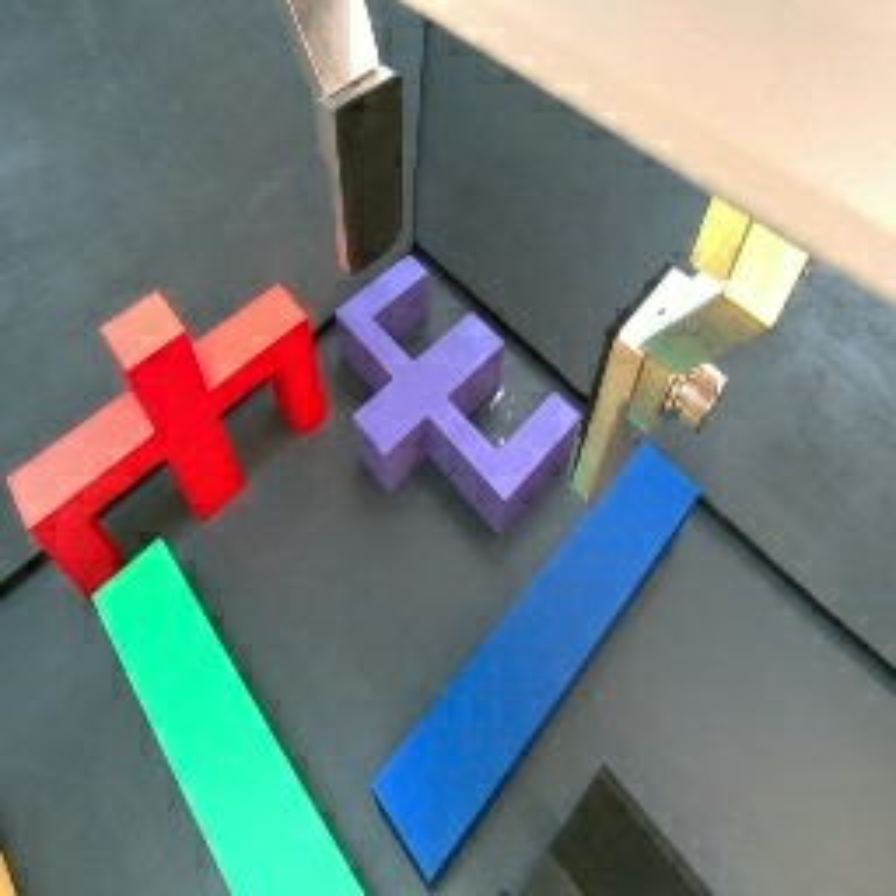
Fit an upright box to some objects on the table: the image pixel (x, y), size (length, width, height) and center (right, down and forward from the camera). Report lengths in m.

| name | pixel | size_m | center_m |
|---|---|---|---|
| purple puzzle piece | [418, 411] | [0.155, 0.100, 0.030] | [-0.009, -0.019, 0.346] |

